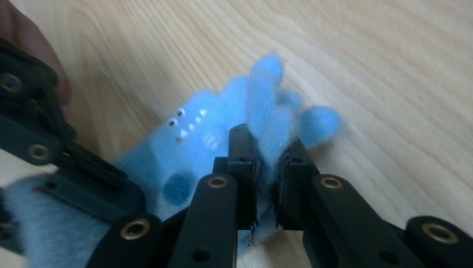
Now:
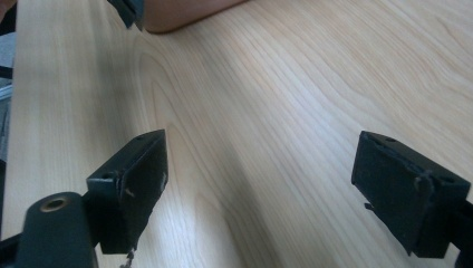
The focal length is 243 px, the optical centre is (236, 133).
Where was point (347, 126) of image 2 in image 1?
[267, 47]
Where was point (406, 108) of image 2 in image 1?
[325, 20]
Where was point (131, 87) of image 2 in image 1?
[60, 43]
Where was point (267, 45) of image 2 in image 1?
out of view
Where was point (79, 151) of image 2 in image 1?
hidden
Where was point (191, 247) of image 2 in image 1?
hidden
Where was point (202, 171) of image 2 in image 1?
[127, 110]
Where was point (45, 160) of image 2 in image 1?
out of view
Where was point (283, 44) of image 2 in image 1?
out of view
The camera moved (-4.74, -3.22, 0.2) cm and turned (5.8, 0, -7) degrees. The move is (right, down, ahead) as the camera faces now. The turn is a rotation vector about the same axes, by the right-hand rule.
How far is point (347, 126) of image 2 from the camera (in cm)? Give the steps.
Match in image 1: (267, 47)
Lens distortion: small
With the camera's turn undone = (267, 47) rotated by (-5.8, 0, 7) degrees = (275, 78)
Disparity in x = 275 - 347 = -72 px
Pixels from centre = 275 - 236 = 39 px
Depth = (focal length × move right - pixels from centre × move ahead) / disparity = (243 × (-4.74) - 39 × 0.2) / (-72) = (-1151.82 - 7.8) / (-72) = -1159.62 / (-72) = 16.1 cm
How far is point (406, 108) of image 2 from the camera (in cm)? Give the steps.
Match in image 1: (325, 20)
Lens distortion: small
With the camera's turn undone = (325, 20) rotated by (-5.8, 0, 7) degrees = (333, 60)
Disparity in x = 333 - 406 = -73 px
Pixels from centre = 333 - 236 = 97 px
Depth = (focal length × move right - pixels from centre × move ahead) / disparity = (243 × (-4.74) - 97 × 0.2) / (-73) = (-1151.82 - 19.4) / (-73) = -1171.22 / (-73) = 16.0 cm
